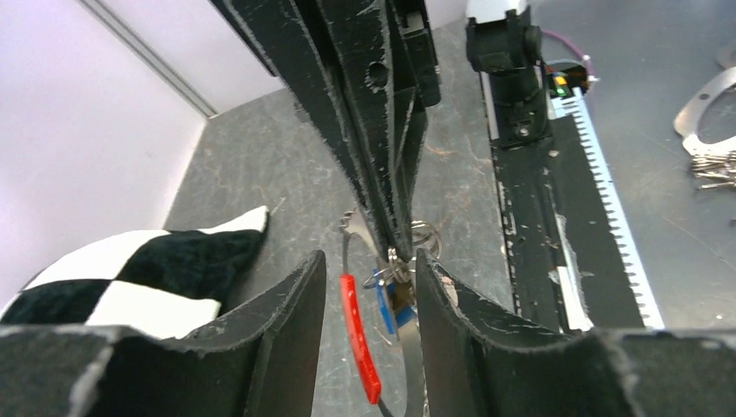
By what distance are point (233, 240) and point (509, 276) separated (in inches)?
16.48

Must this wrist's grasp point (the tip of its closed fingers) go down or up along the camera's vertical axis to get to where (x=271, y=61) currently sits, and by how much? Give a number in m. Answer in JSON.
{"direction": "up", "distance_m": 0.071}

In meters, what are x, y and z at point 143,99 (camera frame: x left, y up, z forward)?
(0.539, 0.258, 0.868)

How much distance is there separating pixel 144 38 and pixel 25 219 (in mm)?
477

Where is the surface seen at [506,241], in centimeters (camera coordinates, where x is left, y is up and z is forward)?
(-16.4, -3.9, 46.4)

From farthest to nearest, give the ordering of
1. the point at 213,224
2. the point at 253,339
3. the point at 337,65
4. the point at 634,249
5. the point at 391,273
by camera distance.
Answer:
the point at 213,224 → the point at 634,249 → the point at 391,273 → the point at 337,65 → the point at 253,339

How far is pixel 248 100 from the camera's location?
3.279 feet

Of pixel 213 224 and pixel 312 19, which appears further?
pixel 213 224

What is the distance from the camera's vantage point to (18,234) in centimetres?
62.0

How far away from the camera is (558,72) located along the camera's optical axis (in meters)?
0.561

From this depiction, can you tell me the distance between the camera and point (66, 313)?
1.561 feet

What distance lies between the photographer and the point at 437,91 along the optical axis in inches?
7.42

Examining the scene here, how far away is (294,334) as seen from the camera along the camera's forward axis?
0.280 feet

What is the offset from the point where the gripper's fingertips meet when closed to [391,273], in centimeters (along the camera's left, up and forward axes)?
(-0.9, -1.0, 1.8)

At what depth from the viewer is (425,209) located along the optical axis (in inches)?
21.23

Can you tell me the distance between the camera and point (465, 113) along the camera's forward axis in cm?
60.2

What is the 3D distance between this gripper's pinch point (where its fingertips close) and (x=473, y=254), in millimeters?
348

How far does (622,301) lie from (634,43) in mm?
385

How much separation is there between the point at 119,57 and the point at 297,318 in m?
0.994

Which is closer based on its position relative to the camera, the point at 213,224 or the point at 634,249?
the point at 634,249

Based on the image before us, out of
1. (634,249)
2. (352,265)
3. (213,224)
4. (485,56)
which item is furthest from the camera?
(213,224)

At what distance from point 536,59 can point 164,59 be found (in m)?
0.856

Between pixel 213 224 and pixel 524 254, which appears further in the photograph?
pixel 213 224

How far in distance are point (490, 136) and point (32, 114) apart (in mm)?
797

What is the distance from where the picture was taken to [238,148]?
854mm

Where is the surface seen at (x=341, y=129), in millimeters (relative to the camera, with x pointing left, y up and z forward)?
(13, 31, 146)

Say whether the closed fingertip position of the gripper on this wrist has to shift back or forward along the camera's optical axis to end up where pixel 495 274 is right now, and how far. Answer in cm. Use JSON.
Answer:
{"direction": "forward", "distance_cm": 29.7}
